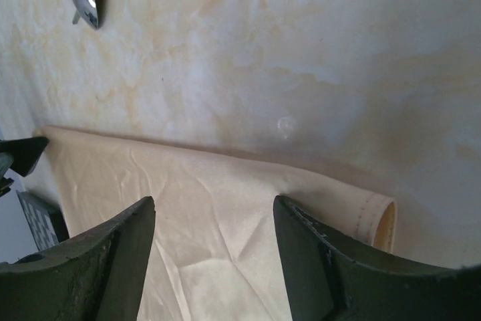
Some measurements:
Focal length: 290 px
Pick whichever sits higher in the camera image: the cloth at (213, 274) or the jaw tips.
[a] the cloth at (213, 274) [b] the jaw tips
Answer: [b] the jaw tips
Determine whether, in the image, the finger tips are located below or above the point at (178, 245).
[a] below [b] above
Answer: [b] above
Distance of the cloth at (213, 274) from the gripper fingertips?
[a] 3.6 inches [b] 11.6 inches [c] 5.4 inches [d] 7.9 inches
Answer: [a] 3.6 inches
